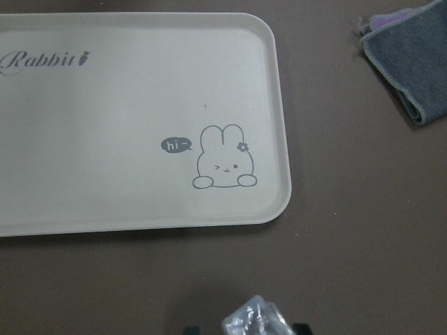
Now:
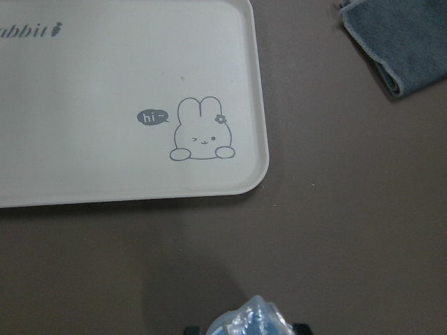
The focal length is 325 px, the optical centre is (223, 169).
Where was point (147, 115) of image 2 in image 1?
[171, 143]
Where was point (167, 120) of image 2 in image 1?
[190, 148]
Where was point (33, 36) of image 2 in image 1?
[61, 65]
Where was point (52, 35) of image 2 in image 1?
[80, 64]
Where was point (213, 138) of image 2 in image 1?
[235, 166]
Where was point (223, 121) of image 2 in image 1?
[245, 148]
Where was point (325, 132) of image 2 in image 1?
[347, 160]
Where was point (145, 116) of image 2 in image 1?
[169, 144]
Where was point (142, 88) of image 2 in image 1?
[165, 116]
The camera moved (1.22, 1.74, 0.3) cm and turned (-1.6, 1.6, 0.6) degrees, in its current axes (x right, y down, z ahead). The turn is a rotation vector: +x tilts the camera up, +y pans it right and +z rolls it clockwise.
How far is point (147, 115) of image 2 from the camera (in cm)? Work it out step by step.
Same point in image 1: (171, 143)
Lens distortion: small
With the camera's turn undone = (171, 143) rotated by (1.6, -1.6, -0.6) degrees = (161, 134)
Shift in y = 134 − 115 = 19 px
Pixels from centre = 134 − 169 = -35 px
Depth = (focal length × move down − pixels from centre × move ahead) ÷ shift = (325 × 1.74 − (-35) × 0.3) ÷ 19 = (565.5 − (-10.5)) ÷ 19 = 576 ÷ 19 = 30.3 cm
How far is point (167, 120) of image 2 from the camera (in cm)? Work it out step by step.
Same point in image 1: (190, 148)
Lens distortion: small
With the camera's turn undone = (190, 148) rotated by (1.6, -1.6, -0.6) degrees = (180, 139)
Shift in y = 139 − 120 = 19 px
Pixels from centre = 139 − 169 = -30 px
Depth = (focal length × move down − pixels from centre × move ahead) ÷ shift = (325 × 1.74 − (-30) × 0.3) ÷ 19 = (565.5 − (-9)) ÷ 19 = 574.5 ÷ 19 = 30.2 cm
